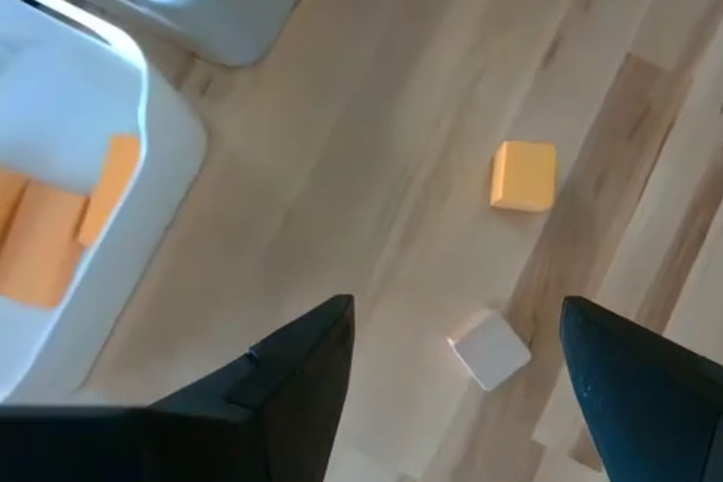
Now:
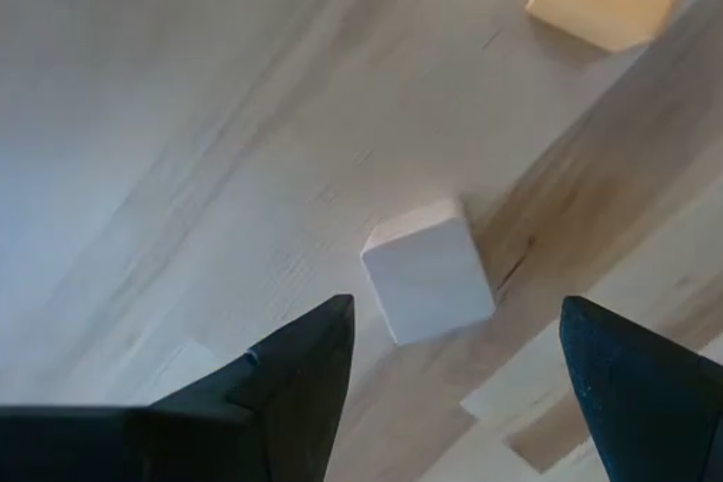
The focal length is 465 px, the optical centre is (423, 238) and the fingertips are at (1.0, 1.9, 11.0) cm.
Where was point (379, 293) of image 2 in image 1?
[468, 364]
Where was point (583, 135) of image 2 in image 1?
[539, 255]
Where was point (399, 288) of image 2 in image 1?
[477, 358]
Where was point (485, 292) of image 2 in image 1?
[522, 346]
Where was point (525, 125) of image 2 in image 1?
[509, 259]
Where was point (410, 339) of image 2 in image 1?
[493, 386]
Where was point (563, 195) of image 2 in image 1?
[542, 287]
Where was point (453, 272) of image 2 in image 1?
[501, 341]
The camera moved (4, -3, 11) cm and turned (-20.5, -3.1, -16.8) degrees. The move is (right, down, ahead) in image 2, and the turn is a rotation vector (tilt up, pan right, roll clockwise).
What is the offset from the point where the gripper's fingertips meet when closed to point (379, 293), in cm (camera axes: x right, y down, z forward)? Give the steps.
In image 1: (468, 364)
Lens distortion: small
Corrected for the turn = (468, 364) rotated by (20.5, 3.1, 16.8) degrees = (478, 208)
Disparity in x = 478 - 379 = 99 px
Pixels from centre = 478 - 423 = 55 px
Depth = (focal length * move right - pixels from centre * move ahead) / disparity = (465 * 4 - 55 * 11) / 99 = (1860 - 605) / 99 = 1255 / 99 = 12.7 cm
Right of the camera = (x - centre x) * depth / focal length = (379 - 423) * 12.7 / 465 = -1.2 cm
Down from the camera = (y - centre y) * depth / focal length = (293 - 238) * 12.7 / 465 = 1.5 cm
Offset = (right, down, depth) - fingertips = (-1.2, 1.5, 12.7) - (1.0, 1.9, 11.0) = (-2.2, -0.4, 1.7) cm
Between the fingers? no
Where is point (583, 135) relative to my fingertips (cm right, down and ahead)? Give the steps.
In image 1: (539, 255)
Lens distortion: small, but the shift is too small to rely on once the turn is undone
Depth by eye ≈ 13.8 cm
Right of the camera = (x - centre x) * depth / focal length = (583 - 423) * 13.8 / 465 = 4.7 cm
Down from the camera = (y - centre y) * depth / focal length = (135 - 238) * 13.8 / 465 = -3.1 cm
Offset = (right, down, depth) - fingertips = (4.7, -3.1, 13.8) - (1.0, 1.9, 11.0) = (3.7, -5.0, 2.8) cm
Between the fingers? no
